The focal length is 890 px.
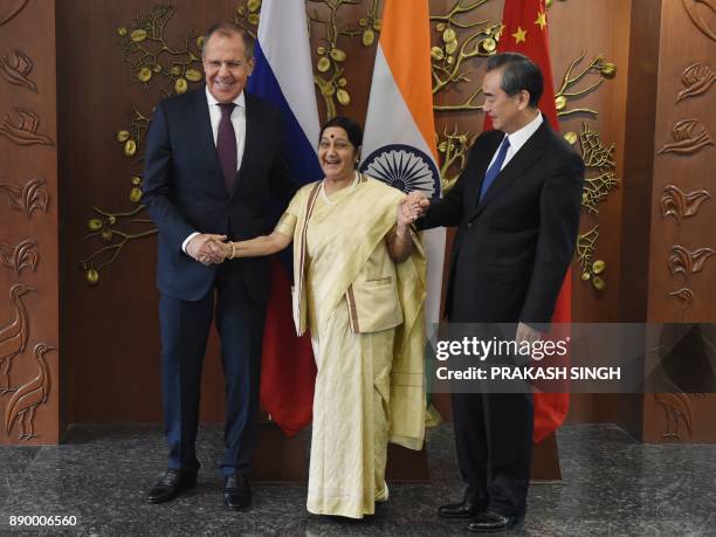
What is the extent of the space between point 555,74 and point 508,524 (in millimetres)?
2089

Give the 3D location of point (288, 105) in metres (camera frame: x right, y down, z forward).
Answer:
(-0.27, -0.63, 3.47)

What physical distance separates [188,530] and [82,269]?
157cm

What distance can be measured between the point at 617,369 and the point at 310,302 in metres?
1.90

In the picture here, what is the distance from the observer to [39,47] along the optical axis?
364 centimetres

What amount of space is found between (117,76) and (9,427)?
158 centimetres

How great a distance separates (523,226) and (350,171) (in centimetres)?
61

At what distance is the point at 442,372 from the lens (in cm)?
369

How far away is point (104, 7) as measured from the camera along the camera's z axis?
153 inches

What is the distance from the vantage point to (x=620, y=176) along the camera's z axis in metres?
4.10

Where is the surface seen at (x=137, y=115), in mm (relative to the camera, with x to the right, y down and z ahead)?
(-973, -676, 3928)

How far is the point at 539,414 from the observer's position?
354cm

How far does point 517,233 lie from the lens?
8.97 feet

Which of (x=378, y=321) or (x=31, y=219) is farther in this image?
(x=31, y=219)

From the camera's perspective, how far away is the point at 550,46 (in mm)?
4012

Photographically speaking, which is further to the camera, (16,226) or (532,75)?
(16,226)

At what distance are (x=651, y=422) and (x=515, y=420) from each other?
1371 millimetres

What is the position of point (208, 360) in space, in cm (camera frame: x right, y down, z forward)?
(-69, 43, 411)

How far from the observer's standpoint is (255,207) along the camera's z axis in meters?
3.08

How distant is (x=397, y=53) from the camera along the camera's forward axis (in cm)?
352

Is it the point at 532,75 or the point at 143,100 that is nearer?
the point at 532,75
